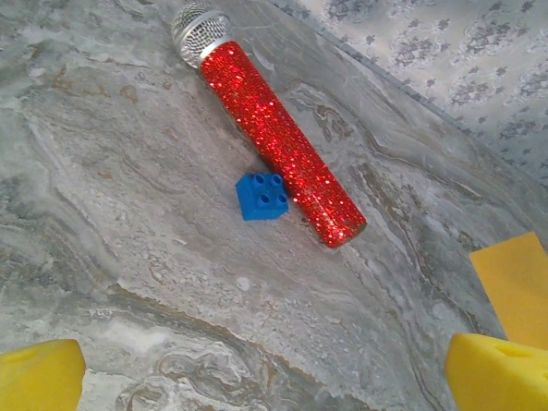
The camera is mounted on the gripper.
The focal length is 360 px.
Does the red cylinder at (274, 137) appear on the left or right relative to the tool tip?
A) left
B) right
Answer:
B
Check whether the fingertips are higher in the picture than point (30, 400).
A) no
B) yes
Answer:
B
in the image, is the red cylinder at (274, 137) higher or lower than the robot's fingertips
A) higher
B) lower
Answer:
A
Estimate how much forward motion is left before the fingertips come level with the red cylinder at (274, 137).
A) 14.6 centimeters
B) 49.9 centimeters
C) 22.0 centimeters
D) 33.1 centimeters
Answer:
C
